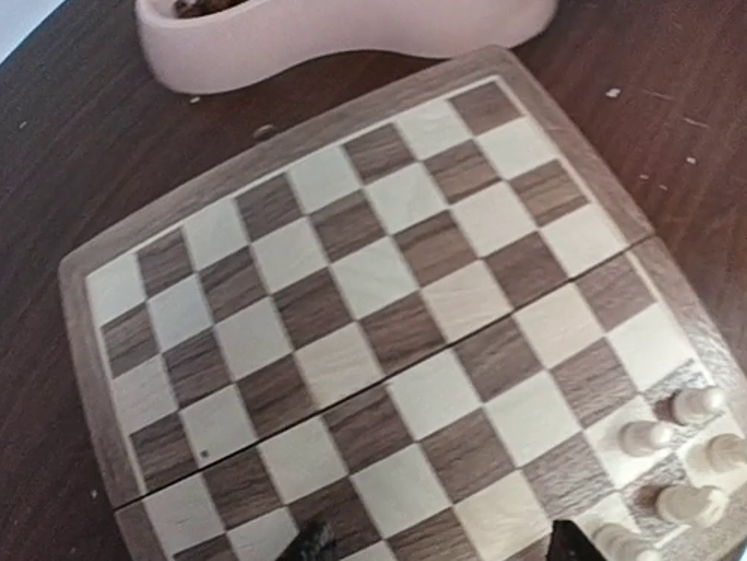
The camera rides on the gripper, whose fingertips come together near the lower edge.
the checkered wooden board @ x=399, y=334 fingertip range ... 12.5 cm
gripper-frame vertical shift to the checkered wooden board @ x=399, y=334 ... 2.1 cm down
